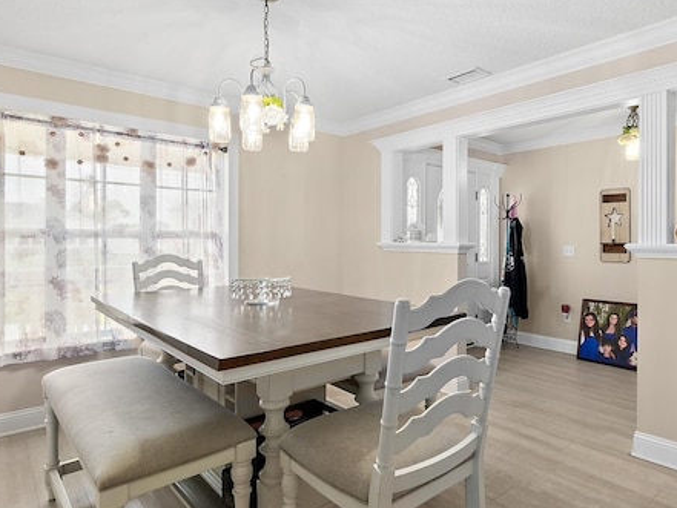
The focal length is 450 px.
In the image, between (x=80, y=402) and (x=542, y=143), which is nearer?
(x=80, y=402)

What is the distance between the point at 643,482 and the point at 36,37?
13.3ft

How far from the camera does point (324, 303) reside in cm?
218

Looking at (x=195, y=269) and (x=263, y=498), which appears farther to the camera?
(x=195, y=269)

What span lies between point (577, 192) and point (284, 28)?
3438mm

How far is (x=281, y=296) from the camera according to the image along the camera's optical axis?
2372mm

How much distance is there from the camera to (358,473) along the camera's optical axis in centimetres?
123

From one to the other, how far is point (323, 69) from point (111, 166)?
5.24 feet

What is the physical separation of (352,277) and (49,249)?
239cm

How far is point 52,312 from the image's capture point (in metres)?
3.06

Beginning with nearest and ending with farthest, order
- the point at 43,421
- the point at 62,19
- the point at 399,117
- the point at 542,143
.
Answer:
1. the point at 62,19
2. the point at 43,421
3. the point at 399,117
4. the point at 542,143

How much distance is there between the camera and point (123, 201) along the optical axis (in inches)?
129

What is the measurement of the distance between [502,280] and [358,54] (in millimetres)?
3204

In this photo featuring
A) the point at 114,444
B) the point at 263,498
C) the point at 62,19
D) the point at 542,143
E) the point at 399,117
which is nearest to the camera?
the point at 114,444

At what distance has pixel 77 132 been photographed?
3145mm

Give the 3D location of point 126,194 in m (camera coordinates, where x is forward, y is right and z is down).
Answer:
(3.30, -1.46, -0.41)

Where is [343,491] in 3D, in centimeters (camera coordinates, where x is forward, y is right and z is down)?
(125, 2, 67)

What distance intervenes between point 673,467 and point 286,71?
10.9 feet

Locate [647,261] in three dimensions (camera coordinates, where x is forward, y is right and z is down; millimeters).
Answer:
(2333, 1734, 43)

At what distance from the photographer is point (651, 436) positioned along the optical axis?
2.27 m

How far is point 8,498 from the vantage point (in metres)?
2.17

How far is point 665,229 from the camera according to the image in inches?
88.8

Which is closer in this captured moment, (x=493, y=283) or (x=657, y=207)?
(x=657, y=207)
